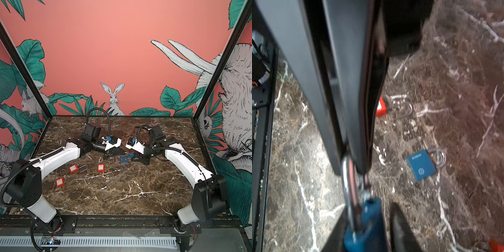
(1) Compute the depth of the blue padlock near 366,228 in camera coordinates.
Solution: 71 mm.
(2) Tell me the sideways offset of the blue padlock near 366,228 relative to the end effector.
Solution: Left 1 mm.
